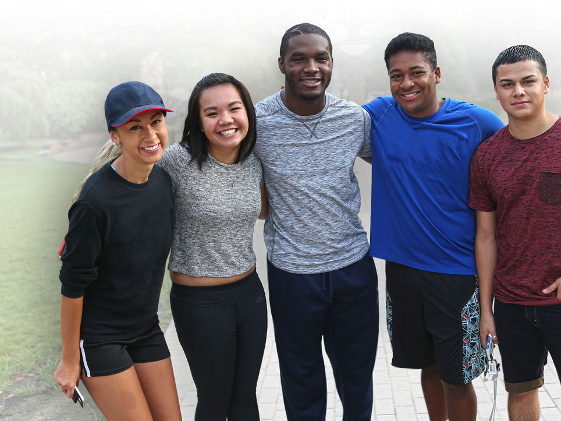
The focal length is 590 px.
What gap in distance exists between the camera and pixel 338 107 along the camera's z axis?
9.51 feet

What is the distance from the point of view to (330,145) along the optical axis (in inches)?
111

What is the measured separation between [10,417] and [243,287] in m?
2.69

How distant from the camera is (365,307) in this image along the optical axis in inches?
117

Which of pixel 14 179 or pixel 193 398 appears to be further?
pixel 14 179

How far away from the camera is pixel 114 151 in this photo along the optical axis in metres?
2.54

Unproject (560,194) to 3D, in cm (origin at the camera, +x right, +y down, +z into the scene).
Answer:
(111, -6, 228)

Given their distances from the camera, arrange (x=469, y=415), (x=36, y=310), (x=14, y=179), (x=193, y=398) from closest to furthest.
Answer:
(x=469, y=415)
(x=193, y=398)
(x=36, y=310)
(x=14, y=179)

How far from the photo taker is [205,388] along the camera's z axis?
2.70m

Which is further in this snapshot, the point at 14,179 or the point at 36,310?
the point at 14,179

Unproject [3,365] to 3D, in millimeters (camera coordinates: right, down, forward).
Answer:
(-2543, 1435, 5681)

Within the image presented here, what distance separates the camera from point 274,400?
397 cm

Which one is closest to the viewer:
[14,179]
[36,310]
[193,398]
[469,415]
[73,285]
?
[73,285]

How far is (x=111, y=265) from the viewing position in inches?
91.8

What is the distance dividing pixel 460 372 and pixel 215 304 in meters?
1.19

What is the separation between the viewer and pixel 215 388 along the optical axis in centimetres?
269

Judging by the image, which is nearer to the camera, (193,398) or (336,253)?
(336,253)

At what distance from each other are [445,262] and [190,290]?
3.79ft

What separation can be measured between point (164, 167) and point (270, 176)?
1.62ft

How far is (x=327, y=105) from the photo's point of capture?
288 centimetres

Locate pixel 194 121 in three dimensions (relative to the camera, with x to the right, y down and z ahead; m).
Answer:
(-0.37, -0.38, 2.62)

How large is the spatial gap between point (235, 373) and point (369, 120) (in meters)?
1.38

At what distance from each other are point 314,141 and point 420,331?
104 centimetres
